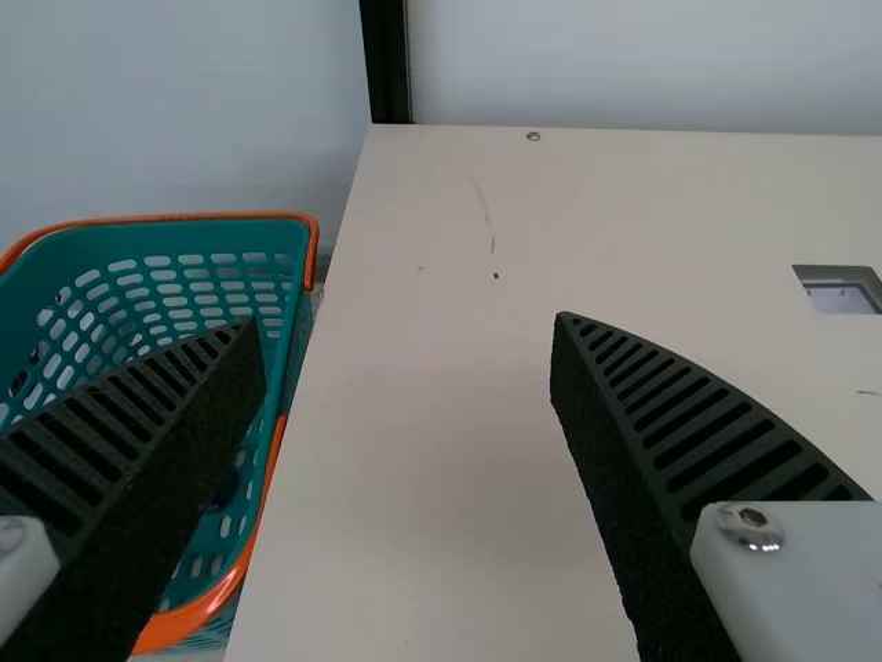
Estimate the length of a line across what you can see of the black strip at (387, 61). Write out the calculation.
Real size ≈ 3.9 cm
Opposite edges: (366, 63), (407, 60)
Apparent size = sqrt((407 - 366)^2 + (63 - 60)^2) = 41 px
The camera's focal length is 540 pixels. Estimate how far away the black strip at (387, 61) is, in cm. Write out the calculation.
Distance from the camera = focal length * real size / apparent size = 540 * 3.9 / 41 = 51.4 cm
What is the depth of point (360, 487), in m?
0.295
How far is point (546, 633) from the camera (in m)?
0.249
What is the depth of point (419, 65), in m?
0.541
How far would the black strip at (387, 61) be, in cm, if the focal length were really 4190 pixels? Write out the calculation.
Distance from the camera = focal length * real size / apparent size = 4190 * 3.9 / 41 = 398.6 cm
